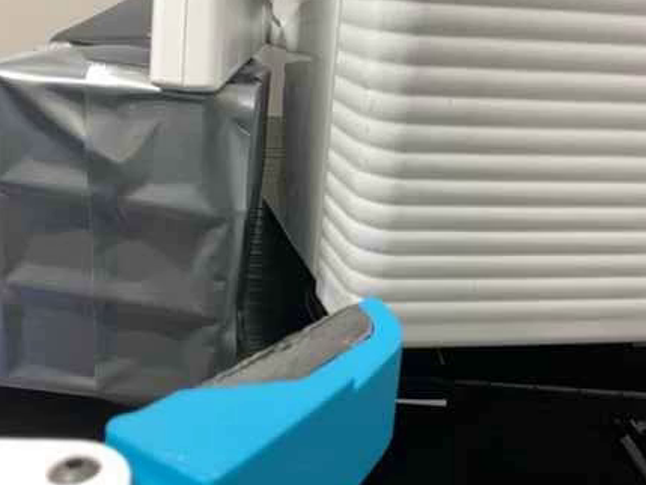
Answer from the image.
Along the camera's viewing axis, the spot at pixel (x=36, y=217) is 201 mm out.
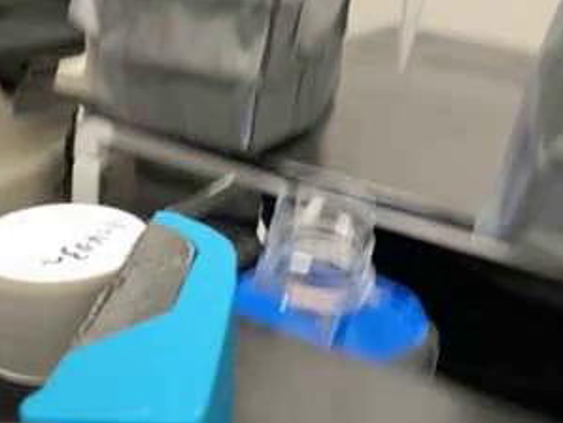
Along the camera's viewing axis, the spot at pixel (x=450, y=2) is 847 mm out.
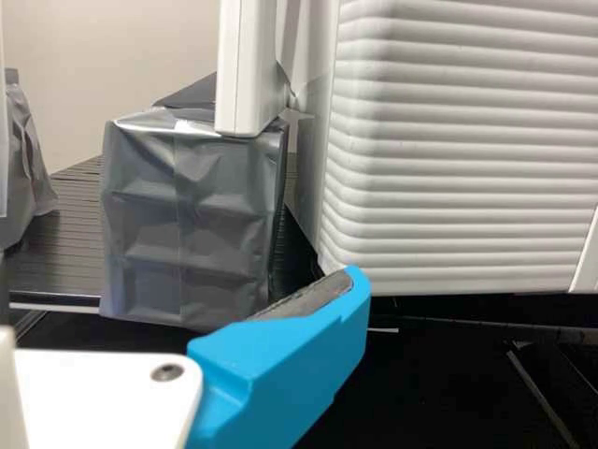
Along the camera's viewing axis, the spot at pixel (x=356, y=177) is 178 mm out.
